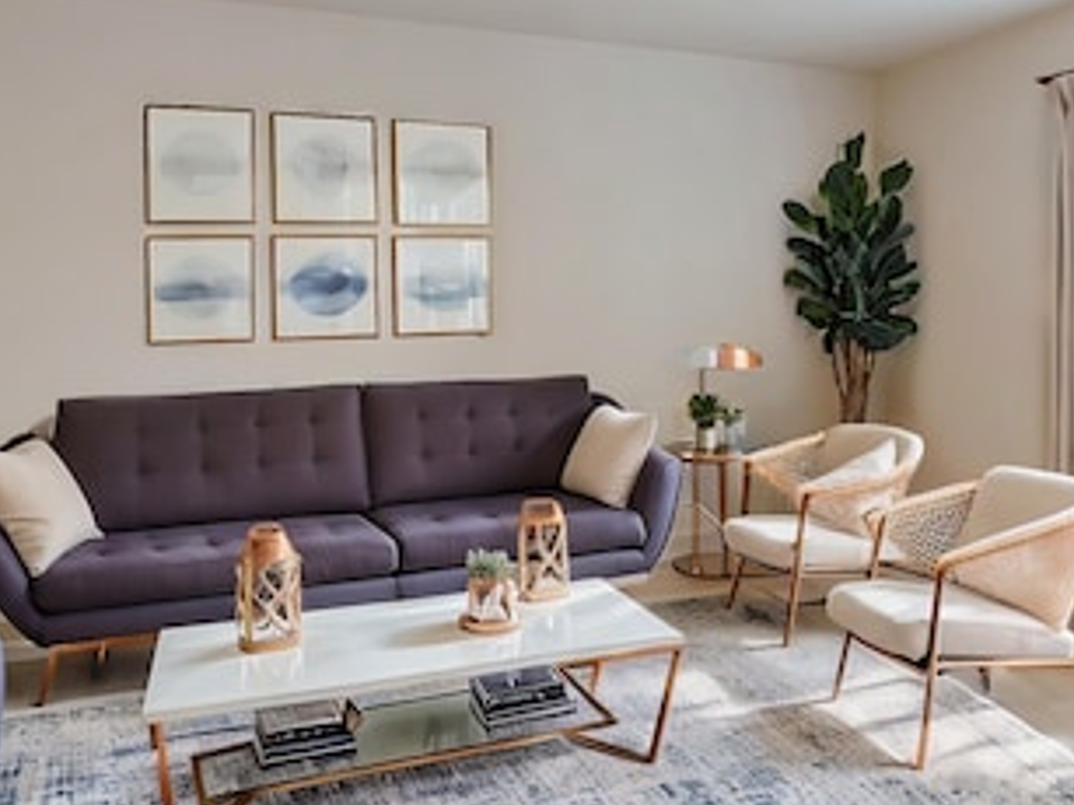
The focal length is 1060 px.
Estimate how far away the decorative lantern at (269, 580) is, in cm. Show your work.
Endpoints: (267, 522), (267, 652)
Actual size ≈ 34.5 cm
Apparent size = 652 − 522 = 130 px
Distance from the camera = focal length × actual size / apparent size = 1060 × 34.5 / 130 = 281.3 cm
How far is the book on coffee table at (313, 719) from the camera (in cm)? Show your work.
Endpoints: (253, 728), (361, 716)
Actual size ≈ 28.7 cm
Apparent size = √((361 − 253)² + (728 − 716)²) = 109 px
Distance from the camera = focal length × actual size / apparent size = 1060 × 28.7 / 109 = 279.1 cm
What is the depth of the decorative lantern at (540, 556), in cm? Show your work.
Endpoints: (540, 497), (545, 603)
Actual size ≈ 32.2 cm
Apparent size = √((545 − 540)² + (603 − 497)²) = 106 px
Distance from the camera = focal length × actual size / apparent size = 1060 × 32.2 / 106 = 322.0 cm
